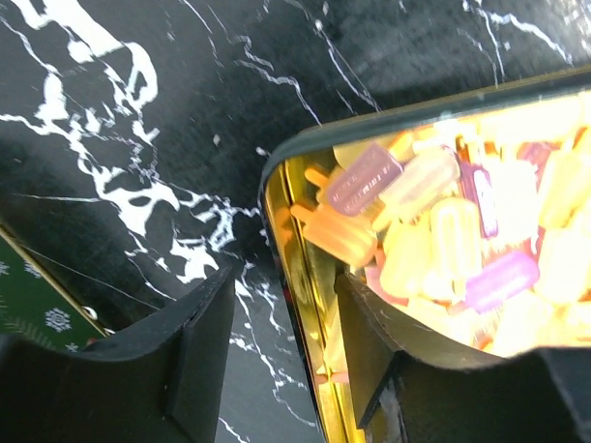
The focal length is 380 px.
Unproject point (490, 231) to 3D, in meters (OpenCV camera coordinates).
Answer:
(0.067, 0.003, 0.129)

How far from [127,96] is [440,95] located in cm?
11.5

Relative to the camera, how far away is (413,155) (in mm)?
124

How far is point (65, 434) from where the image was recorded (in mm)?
44

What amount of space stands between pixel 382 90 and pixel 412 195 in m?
0.04

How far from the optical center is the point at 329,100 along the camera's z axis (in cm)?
13.6

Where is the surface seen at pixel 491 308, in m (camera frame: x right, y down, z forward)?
(0.073, 0.032, 0.140)

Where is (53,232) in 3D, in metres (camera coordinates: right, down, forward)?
(-0.108, 0.005, 0.166)

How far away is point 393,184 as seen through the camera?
0.13m

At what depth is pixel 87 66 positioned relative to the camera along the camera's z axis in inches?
5.56

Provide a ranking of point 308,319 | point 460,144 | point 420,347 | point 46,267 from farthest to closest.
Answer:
point 46,267 > point 308,319 > point 460,144 > point 420,347

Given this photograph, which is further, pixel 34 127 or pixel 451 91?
pixel 34 127

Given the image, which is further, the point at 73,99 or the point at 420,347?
the point at 73,99

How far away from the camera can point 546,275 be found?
13.3 centimetres

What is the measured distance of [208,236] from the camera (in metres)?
0.16

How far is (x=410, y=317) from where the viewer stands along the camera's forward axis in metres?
0.10

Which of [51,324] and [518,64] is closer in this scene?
[518,64]

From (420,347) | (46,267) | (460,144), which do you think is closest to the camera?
(420,347)

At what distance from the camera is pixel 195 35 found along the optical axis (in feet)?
0.44

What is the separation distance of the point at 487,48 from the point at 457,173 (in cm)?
4.3

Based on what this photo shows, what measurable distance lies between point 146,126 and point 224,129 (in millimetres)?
31

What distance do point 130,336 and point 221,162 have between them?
0.08 metres

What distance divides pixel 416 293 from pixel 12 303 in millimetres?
163
